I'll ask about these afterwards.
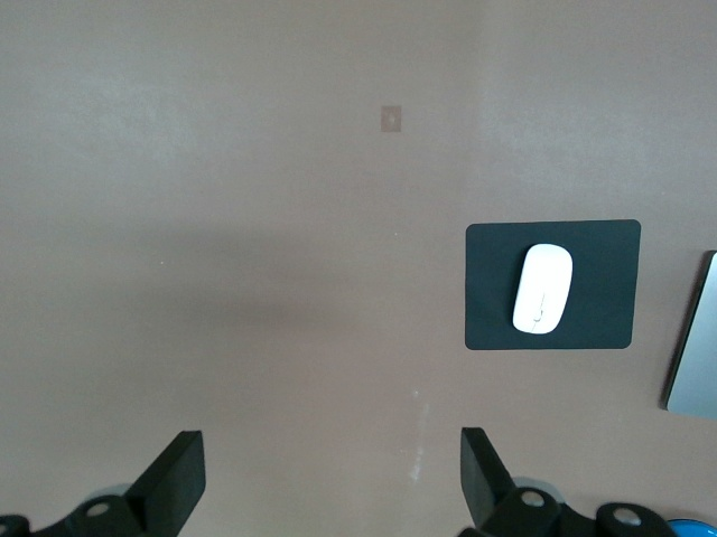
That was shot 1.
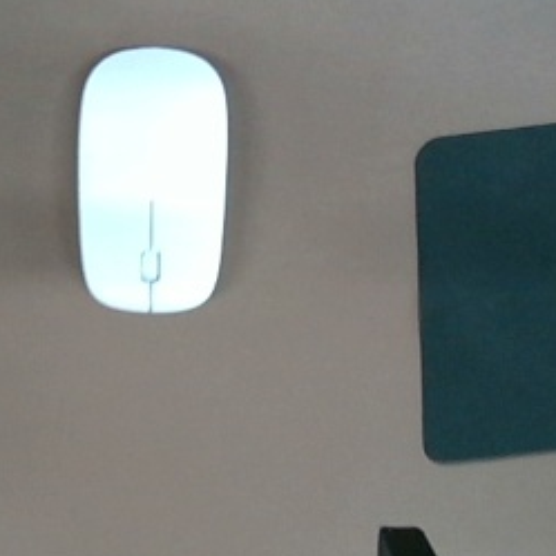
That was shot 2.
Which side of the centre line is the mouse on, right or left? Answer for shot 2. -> left
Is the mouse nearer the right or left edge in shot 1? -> right
